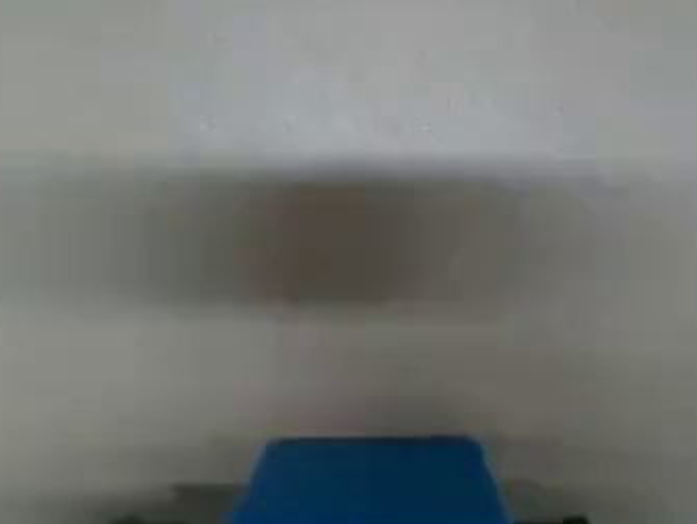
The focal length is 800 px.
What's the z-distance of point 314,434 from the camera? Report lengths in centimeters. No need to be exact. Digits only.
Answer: 18
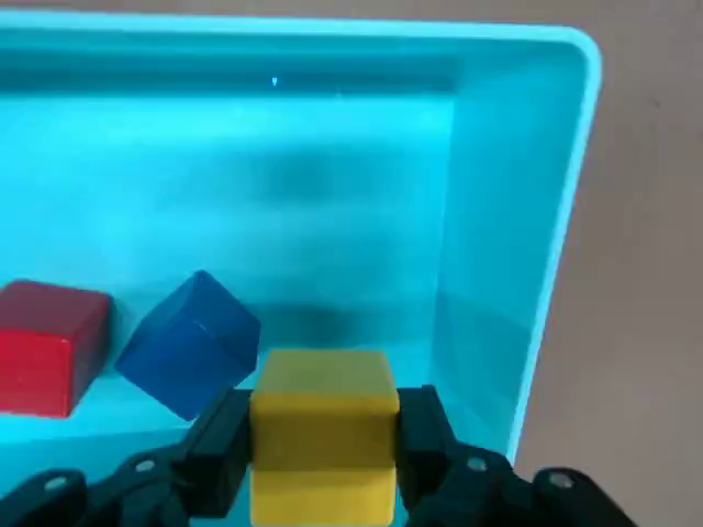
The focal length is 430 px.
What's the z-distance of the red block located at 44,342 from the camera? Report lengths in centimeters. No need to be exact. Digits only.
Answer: 19
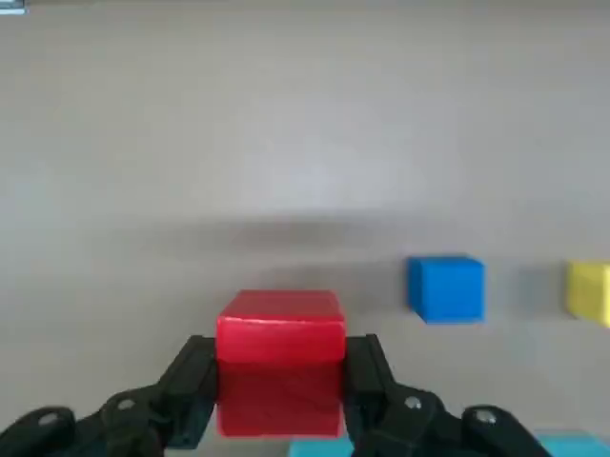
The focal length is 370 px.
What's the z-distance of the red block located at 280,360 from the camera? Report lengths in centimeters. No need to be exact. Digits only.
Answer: 13
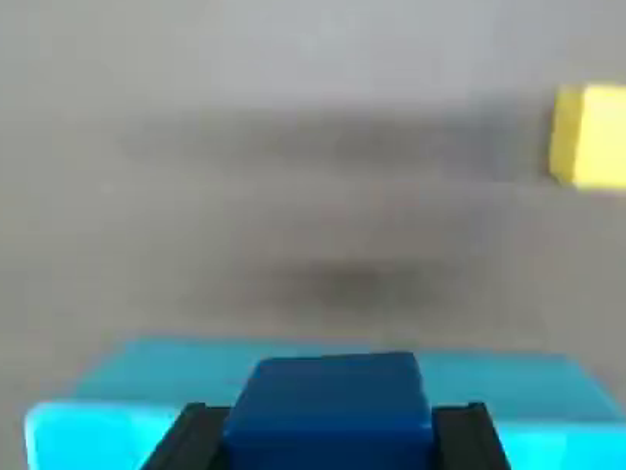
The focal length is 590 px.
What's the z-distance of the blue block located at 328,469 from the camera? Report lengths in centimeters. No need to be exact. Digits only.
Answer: 12
